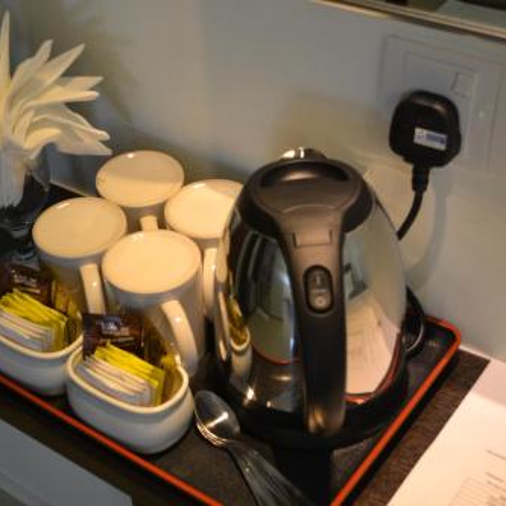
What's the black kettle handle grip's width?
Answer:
3.2 cm
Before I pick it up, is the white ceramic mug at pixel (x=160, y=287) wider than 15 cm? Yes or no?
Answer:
no
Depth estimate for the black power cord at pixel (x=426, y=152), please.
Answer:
105.2 cm
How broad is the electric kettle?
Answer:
13.8 cm
